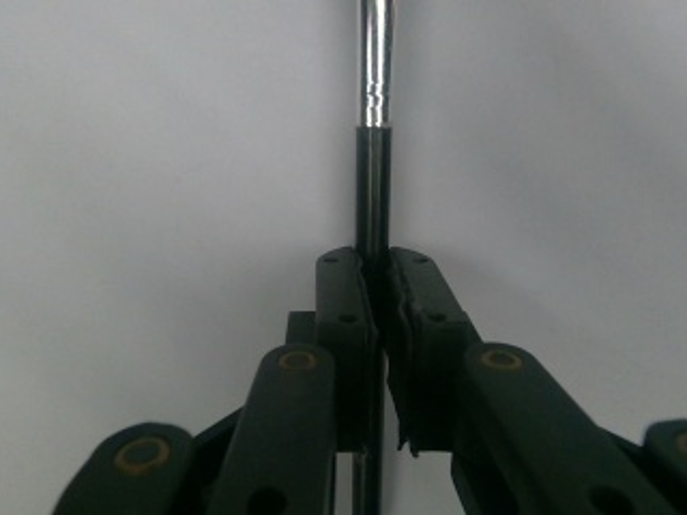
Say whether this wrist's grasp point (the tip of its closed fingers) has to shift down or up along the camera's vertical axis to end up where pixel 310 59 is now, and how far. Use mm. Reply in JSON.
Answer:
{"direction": "up", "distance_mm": 52}

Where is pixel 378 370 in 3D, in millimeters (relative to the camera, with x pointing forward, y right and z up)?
(92, 7, -22)

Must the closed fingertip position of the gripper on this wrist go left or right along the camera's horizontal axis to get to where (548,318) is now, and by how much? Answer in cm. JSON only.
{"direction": "right", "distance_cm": 4.5}

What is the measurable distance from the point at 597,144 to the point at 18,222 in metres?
0.14

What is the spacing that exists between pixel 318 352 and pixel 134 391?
7.3 centimetres

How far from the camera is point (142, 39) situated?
105 mm

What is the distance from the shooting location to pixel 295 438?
0.05 m

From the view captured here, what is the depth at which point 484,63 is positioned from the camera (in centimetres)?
10.7

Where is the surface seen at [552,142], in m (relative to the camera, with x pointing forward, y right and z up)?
(0.110, 0.049, 0.027)

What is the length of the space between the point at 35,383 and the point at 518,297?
125mm

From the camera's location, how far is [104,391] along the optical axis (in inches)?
4.66

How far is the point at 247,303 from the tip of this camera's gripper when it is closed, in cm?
3.0

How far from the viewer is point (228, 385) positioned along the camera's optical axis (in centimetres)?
11.9

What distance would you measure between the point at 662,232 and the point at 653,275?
0.01m

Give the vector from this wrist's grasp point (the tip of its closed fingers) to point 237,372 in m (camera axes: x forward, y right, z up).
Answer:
(0.005, -0.033, -0.023)

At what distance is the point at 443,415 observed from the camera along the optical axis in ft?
0.24

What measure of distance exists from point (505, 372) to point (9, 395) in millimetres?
123

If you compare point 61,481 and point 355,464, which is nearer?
point 355,464

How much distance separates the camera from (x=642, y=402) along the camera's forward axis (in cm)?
12.0

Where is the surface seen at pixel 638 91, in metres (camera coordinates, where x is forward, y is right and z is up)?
(0.108, 0.068, 0.038)

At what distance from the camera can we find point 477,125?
0.357 feet

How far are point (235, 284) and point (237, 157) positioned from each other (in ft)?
0.10

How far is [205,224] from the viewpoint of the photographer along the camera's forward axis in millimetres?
112
